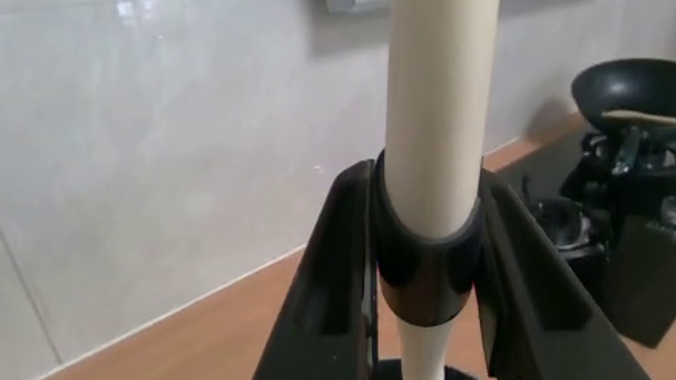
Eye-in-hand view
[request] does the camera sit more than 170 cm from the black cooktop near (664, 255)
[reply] Nope.
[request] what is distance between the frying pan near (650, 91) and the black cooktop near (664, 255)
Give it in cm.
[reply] Approx. 49.4 cm.
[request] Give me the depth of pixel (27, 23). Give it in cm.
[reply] Approx. 50.6 cm.
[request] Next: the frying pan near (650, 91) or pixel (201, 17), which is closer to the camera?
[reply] Pixel (201, 17).
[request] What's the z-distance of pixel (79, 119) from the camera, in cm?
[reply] Approx. 55.8 cm.
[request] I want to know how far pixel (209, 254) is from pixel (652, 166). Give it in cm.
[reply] Approx. 74.7 cm.
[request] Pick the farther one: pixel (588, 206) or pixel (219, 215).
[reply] Pixel (588, 206).
